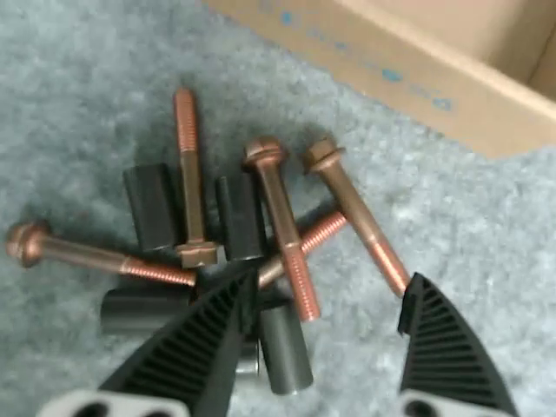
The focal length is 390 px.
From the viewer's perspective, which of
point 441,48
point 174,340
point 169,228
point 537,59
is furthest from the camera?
point 537,59

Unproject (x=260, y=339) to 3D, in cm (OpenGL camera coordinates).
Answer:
(-1.1, -5.3, -15.8)

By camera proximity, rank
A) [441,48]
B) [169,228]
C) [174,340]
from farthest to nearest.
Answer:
1. [169,228]
2. [441,48]
3. [174,340]

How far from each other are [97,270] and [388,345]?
0.418 feet

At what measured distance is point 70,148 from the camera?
16.9 cm

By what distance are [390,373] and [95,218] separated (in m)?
0.141

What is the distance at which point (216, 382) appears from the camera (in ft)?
0.299

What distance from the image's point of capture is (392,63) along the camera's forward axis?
0.136 m

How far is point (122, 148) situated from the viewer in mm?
170

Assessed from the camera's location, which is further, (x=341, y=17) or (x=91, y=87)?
(x=91, y=87)

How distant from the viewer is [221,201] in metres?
0.158

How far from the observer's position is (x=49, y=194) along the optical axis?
0.167 metres

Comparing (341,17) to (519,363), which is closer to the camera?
(341,17)

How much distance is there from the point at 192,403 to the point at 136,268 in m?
0.092

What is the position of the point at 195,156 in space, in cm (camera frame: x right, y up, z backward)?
(-3.9, 2.2, -16.3)

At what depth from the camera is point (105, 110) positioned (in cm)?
17.1

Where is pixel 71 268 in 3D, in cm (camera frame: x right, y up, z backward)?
(-9.1, -2.5, -16.5)

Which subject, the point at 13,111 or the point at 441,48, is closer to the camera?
the point at 441,48

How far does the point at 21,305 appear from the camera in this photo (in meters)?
0.163

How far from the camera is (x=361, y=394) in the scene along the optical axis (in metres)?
0.166

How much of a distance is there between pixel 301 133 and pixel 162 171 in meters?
0.062

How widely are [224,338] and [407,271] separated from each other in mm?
100
